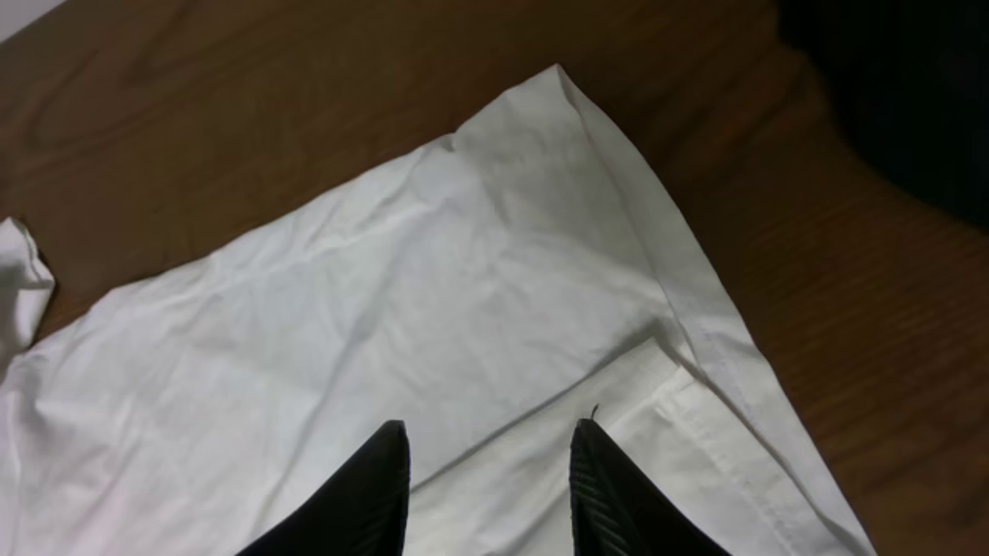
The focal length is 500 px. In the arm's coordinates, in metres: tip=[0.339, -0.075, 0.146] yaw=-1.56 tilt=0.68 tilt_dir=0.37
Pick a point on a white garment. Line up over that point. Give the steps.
White garment: at (424, 301)
Spot straight below the gripper: (579, 411)
Error right in the picture ≈ -0.081 m
Error up in the picture ≈ 0.056 m
Picture right, in the arm's axes = (cos(yaw), sin(yaw)) = (cos(-1.56), sin(-1.56)) = (0.011, -1.000)
Picture up, in the arm's axes = (-sin(yaw), cos(yaw)) = (1.000, 0.011)
Move = error right * picture right + error up * picture up = -0.081 * (0.011, -1.000) + 0.056 * (1.000, 0.011) = (0.055, 0.082) m
New position = tip + move = (0.339, -0.075) + (0.055, 0.082) = (0.394, 0.007) m
Length of the move = sqrt(0.055^2 + 0.082^2) = 0.099 m
Lined up before moving (within 0.02 m)? 0.099 >= 0.02, so no
